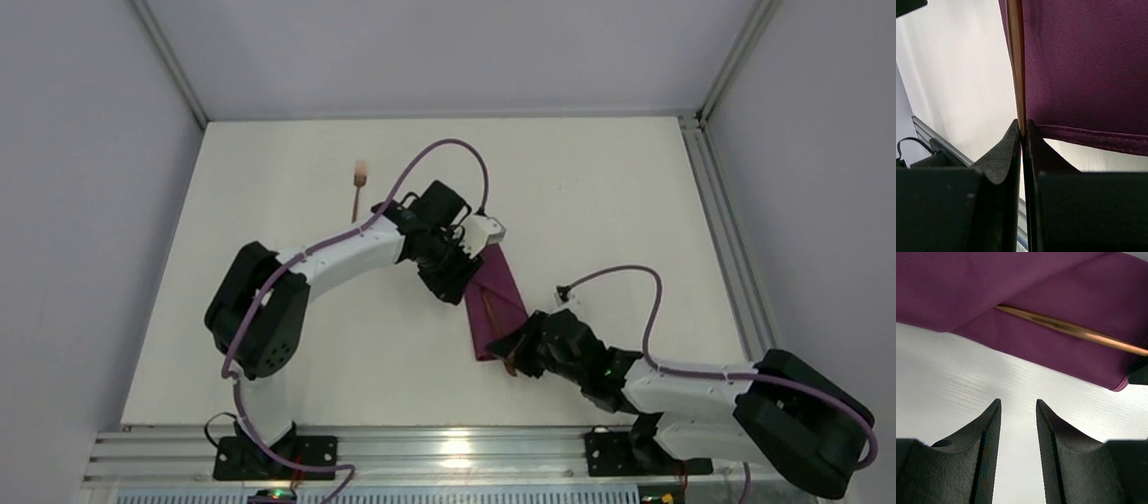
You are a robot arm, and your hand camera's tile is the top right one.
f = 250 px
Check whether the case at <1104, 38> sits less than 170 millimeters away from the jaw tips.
Yes
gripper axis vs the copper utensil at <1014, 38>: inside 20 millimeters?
No
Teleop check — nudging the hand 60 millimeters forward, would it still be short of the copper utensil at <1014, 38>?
No
